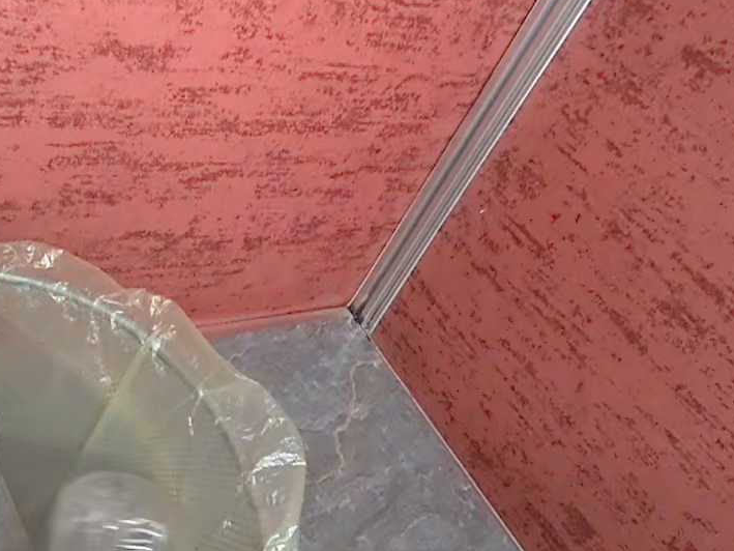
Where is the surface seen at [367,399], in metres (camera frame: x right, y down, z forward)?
(-0.010, 0.134, 0.858)

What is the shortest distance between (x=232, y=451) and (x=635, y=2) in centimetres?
61.1

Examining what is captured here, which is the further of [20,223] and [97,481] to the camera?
[20,223]

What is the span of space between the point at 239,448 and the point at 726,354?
53.7 cm

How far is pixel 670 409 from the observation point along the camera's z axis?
767mm

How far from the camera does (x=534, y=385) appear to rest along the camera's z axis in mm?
859

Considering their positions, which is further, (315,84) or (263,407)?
(315,84)

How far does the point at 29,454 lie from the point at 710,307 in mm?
608

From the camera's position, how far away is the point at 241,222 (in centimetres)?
72.7

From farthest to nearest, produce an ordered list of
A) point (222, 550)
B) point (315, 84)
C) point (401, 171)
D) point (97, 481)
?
1. point (401, 171)
2. point (315, 84)
3. point (97, 481)
4. point (222, 550)

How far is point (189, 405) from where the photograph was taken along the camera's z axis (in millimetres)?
354

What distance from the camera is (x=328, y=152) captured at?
73.4 centimetres

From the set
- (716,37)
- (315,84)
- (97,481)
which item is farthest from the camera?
(716,37)

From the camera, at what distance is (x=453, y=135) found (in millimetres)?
857

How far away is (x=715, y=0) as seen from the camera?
70.0cm

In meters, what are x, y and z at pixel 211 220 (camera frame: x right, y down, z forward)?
(-0.161, -0.053, 0.694)

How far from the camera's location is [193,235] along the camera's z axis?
69.4 centimetres

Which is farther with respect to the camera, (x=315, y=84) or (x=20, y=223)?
(x=315, y=84)

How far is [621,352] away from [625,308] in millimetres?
42

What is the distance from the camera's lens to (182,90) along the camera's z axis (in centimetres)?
55.3

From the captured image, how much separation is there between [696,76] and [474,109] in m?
0.21

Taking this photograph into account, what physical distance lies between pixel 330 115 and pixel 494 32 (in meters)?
0.20

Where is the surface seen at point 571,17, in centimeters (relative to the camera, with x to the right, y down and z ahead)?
(19.9, -25.1, 77.9)
